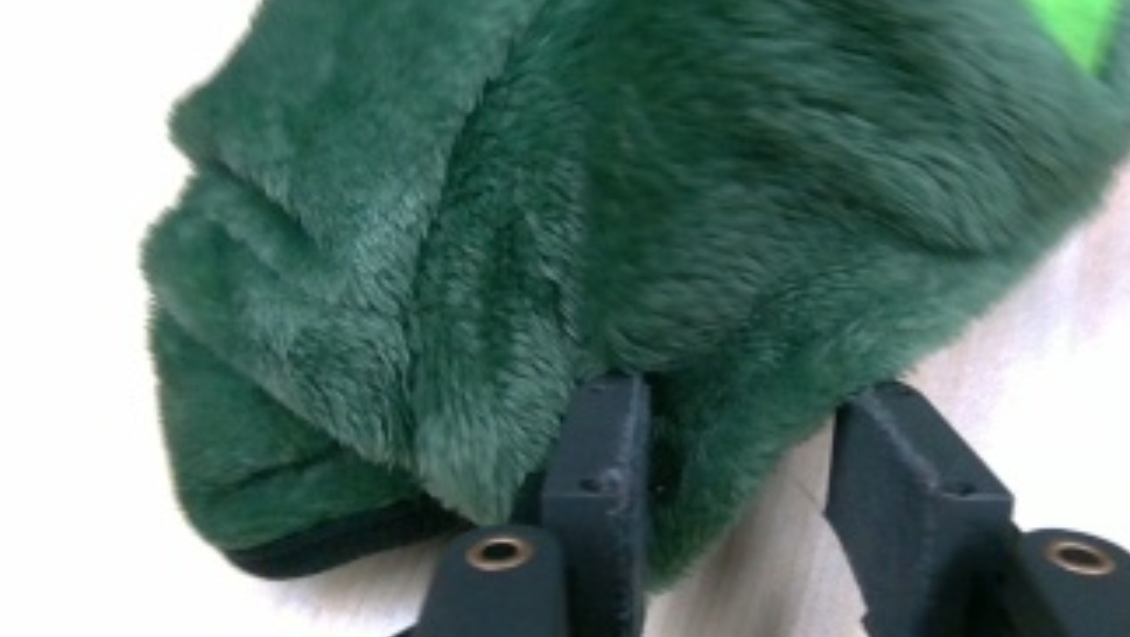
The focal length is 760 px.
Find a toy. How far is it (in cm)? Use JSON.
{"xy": [634, 190], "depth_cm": 10.9}
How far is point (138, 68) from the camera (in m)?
0.20
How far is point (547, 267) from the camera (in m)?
0.11
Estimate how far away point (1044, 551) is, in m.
0.07
